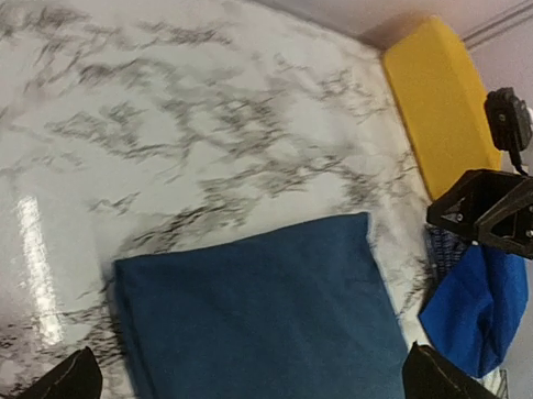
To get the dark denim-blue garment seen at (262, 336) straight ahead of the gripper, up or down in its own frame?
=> Down
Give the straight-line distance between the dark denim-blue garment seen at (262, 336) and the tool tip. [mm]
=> About 153 millimeters
